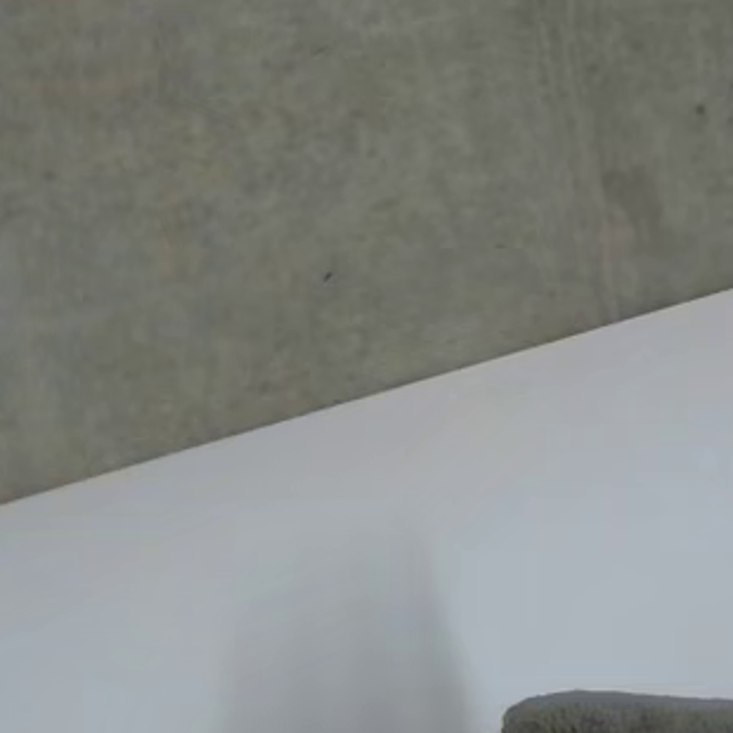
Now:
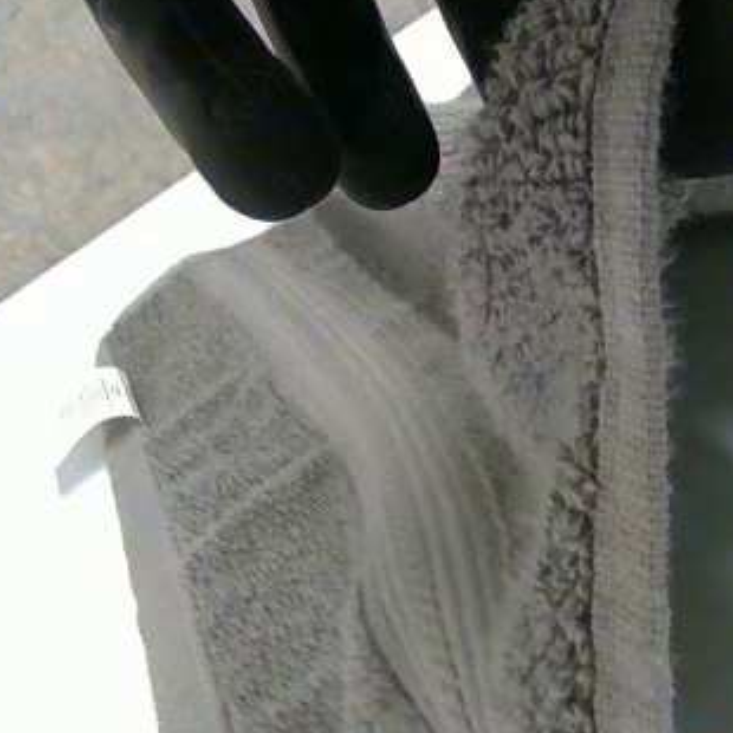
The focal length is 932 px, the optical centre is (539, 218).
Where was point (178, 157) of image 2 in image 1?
[338, 386]
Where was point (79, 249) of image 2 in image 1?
[221, 439]
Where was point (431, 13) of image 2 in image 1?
[610, 327]
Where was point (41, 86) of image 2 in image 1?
[249, 292]
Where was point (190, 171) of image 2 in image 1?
[343, 401]
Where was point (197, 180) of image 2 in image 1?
[347, 420]
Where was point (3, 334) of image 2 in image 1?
[129, 513]
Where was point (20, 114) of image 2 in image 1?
[221, 310]
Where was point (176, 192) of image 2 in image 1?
[324, 422]
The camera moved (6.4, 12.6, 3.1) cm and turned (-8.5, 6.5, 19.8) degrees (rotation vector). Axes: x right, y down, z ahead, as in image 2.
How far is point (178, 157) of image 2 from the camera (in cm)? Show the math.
Match in image 1: (338, 386)
Lens distortion: small
Corrected for the turn = (338, 386) rotated by (8.5, -6.5, -19.8) degrees = (278, 328)
Disparity in y = 328 - 157 = 171 px
Pixels from centre = 328 - 218 = 110 px
Depth = (focal length · move down - pixels from centre · move ahead) / disparity = (932 · 12.6 - 110 · 3.1) / 171 = (11743.2 - 341) / 171 = 11402.2 / 171 = 66.7 cm
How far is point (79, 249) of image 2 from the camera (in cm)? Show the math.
Match in image 1: (221, 439)
Lens distortion: small
Corrected for the turn = (221, 439) rotated by (8.5, -6.5, -19.8) degrees = (185, 418)
Disparity in y = 418 - 249 = 169 px
Pixels from centre = 418 - 218 = 200 px
Depth = (focal length · move down - pixels from centre · move ahead) / disparity = (932 · 12.6 - 200 · 3.1) / 169 = (11743.2 - 620) / 169 = 11123.2 / 169 = 65.8 cm
